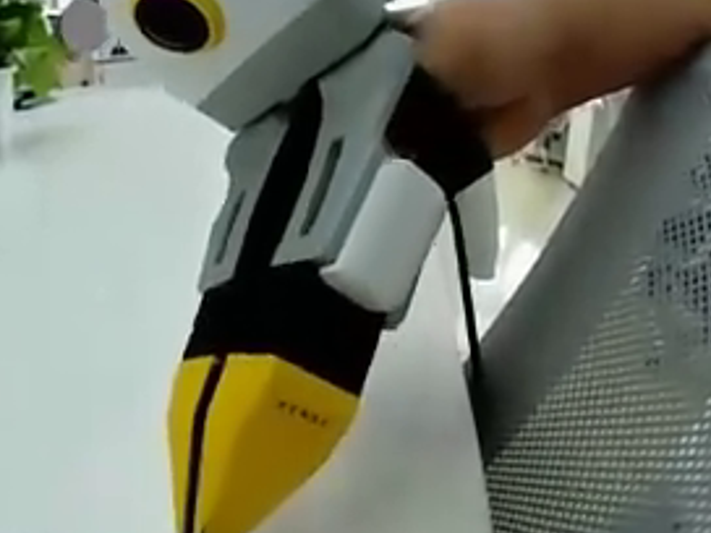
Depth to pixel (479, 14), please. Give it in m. 0.169
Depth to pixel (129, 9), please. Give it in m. 0.134
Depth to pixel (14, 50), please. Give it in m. 0.614
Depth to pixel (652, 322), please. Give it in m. 0.189
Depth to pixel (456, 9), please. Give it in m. 0.169
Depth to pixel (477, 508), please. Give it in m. 0.176
